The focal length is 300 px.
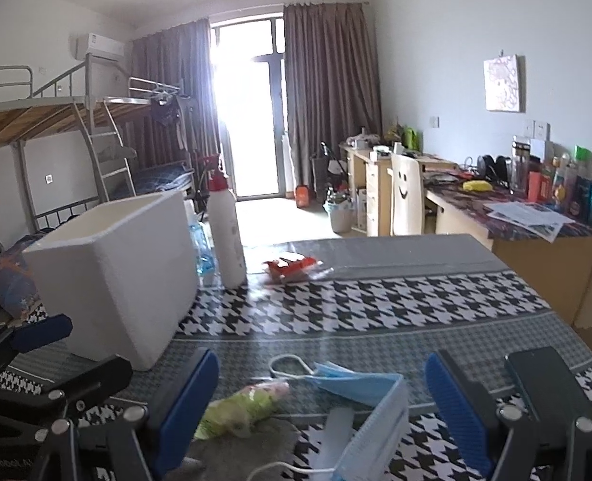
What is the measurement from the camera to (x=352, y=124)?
3534 millimetres

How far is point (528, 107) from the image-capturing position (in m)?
0.91

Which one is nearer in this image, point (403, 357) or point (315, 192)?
point (403, 357)

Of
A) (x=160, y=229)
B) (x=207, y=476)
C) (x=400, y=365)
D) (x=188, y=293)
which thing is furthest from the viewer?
(x=188, y=293)

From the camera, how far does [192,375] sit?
91 mm

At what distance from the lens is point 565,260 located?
59.1 cm

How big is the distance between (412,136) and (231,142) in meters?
2.43

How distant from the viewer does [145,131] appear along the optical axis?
358.6cm

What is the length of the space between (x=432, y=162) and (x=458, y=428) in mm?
1943

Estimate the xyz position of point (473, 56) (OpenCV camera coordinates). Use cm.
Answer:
(98.7, -112.4, 123.9)

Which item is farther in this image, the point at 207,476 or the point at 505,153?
the point at 505,153

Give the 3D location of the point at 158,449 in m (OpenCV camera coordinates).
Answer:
(-0.039, 0.054, 0.058)

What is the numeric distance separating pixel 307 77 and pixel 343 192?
1.72 metres

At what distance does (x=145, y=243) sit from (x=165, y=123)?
3.03 metres

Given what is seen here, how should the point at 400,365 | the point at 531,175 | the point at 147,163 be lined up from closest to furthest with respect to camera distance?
the point at 400,365 → the point at 531,175 → the point at 147,163

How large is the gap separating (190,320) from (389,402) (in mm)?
284

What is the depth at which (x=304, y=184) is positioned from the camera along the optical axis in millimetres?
3722

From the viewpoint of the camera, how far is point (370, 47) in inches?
123.24

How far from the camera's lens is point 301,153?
3.67 m

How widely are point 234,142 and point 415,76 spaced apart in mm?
2482

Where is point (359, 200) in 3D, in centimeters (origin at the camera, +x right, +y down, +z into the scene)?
(56.4, -36.2, 258.1)

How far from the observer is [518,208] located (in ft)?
2.38

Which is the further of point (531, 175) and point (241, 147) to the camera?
point (241, 147)
